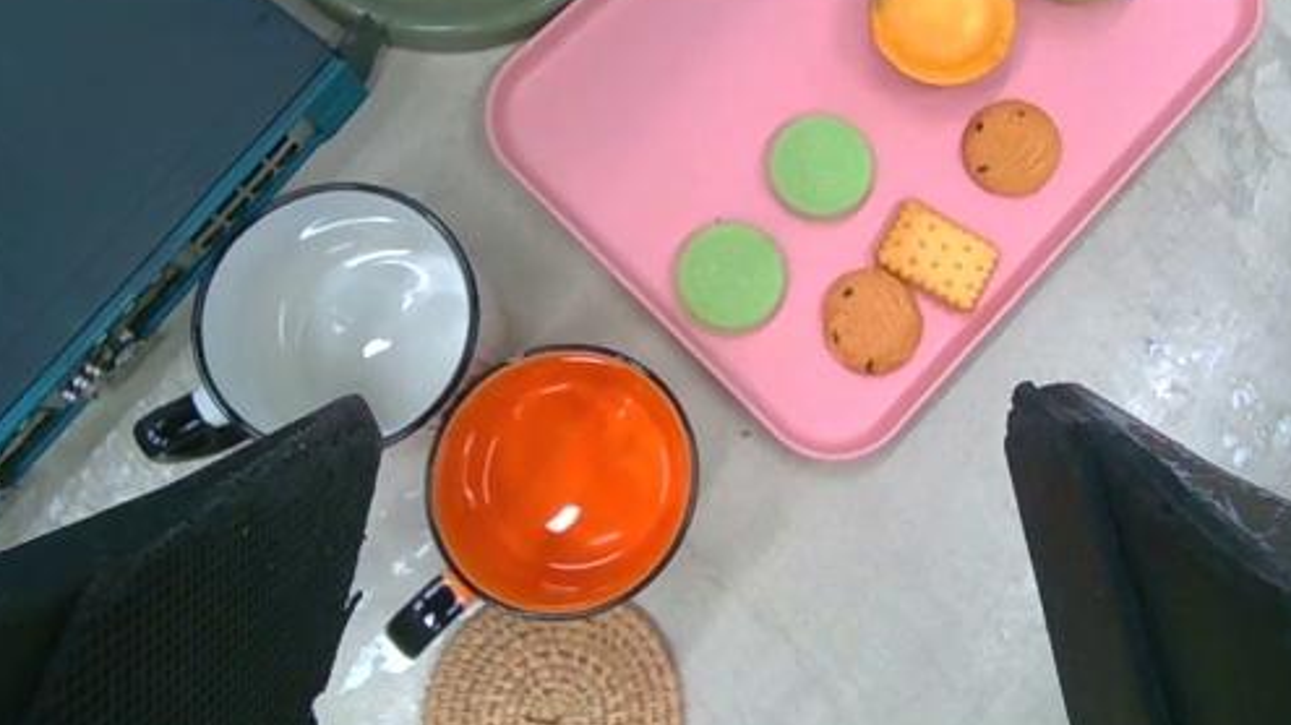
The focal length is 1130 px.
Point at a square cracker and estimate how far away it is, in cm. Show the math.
Location: (934, 251)
Edges: (887, 227), (987, 284)
Size in the image = √((987 − 887)² + (284 − 227)²) = 115 px
Physical size ≈ 4.8 cm
Distance = focal length × physical size / size in the image = 1130 × 4.8 / 115 = 47.2 cm
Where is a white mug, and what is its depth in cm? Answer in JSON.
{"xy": [342, 314], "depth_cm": 37.0}
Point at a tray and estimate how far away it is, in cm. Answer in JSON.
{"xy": [710, 40], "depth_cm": 48.6}
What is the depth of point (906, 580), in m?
0.452
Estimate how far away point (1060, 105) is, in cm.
49.7
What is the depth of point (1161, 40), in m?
0.509
